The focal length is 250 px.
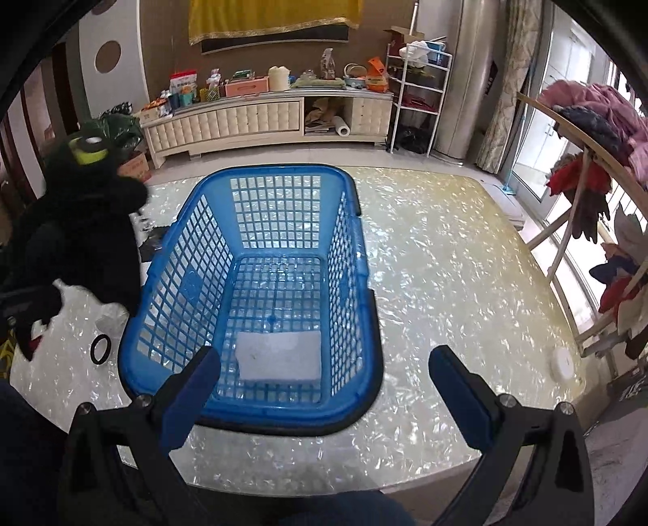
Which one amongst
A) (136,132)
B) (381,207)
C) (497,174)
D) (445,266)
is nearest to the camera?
(445,266)

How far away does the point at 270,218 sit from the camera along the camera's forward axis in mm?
314

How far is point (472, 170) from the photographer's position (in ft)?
4.98

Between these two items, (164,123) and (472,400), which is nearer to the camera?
(472,400)

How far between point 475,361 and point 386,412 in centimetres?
13.4

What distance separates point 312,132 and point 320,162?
0.31m

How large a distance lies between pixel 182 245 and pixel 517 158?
2.17 m

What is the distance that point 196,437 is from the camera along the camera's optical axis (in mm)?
198

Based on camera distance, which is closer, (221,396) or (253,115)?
(221,396)

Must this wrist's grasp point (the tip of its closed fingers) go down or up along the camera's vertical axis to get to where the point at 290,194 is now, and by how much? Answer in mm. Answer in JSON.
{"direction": "up", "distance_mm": 135}

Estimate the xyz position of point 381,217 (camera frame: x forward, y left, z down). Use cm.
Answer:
(41.5, -9.7, -9.9)

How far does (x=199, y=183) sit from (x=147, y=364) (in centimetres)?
20.1

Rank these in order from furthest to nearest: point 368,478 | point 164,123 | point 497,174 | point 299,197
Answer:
1. point 497,174
2. point 164,123
3. point 299,197
4. point 368,478

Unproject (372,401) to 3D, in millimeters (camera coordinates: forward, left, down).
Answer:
(121, -26, 69)

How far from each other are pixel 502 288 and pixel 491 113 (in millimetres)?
1789

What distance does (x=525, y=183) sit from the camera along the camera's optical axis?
1312mm

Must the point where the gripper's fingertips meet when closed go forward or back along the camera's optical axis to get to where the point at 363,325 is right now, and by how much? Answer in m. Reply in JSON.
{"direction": "forward", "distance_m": 0.022}

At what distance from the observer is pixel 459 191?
494 mm

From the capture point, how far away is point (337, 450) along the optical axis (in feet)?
0.67

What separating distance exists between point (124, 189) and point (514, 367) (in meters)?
0.42

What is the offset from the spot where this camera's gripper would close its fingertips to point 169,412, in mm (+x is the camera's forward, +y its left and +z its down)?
(-71, 50, 7)

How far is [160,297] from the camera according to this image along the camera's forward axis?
180 millimetres

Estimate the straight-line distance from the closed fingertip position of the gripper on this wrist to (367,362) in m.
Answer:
0.03

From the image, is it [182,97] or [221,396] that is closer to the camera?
[221,396]

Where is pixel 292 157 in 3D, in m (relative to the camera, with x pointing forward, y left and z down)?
(1.405, 0.202, -0.728)

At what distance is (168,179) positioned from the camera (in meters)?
1.29

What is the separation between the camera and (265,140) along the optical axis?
4.687 feet
